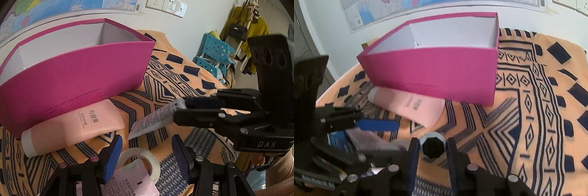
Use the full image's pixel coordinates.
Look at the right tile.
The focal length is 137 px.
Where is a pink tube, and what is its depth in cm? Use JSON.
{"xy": [410, 106], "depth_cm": 23.4}
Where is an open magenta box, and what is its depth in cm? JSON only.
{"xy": [437, 72], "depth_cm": 20.8}
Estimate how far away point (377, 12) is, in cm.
46.4
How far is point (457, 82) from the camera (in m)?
0.21
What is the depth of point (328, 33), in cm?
74.9
